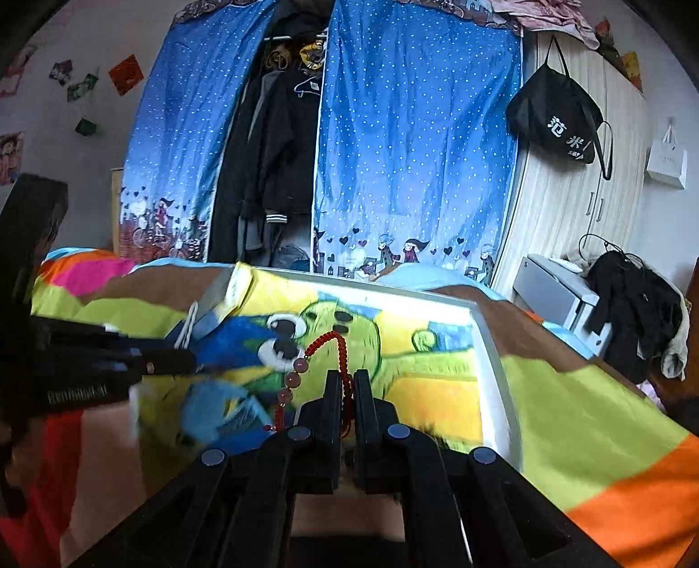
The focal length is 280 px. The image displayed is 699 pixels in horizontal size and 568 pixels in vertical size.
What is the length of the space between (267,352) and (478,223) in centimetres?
76.0

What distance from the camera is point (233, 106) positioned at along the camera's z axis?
80.5 cm

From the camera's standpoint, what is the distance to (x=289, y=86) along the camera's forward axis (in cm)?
82.1

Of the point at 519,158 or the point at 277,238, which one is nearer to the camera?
the point at 519,158

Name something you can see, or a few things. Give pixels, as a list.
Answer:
- red cord bracelet (325, 354)
- bed (589, 408)
- black bag (557, 115)

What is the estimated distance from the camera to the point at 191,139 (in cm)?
85.5

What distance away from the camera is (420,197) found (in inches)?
33.15

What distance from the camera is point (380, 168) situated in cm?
85.3

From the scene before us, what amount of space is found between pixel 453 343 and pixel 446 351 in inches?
0.75

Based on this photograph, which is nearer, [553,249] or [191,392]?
[191,392]

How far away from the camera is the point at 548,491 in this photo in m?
0.16

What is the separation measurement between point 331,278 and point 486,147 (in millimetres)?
717

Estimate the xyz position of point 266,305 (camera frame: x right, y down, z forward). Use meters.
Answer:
(-0.107, 0.026, 0.345)

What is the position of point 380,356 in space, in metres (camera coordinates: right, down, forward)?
(0.035, 0.082, 0.305)

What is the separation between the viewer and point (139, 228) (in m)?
1.03

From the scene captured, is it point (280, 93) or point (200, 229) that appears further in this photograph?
point (200, 229)

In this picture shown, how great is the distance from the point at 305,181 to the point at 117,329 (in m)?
0.83

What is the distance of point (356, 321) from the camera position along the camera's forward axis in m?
0.35
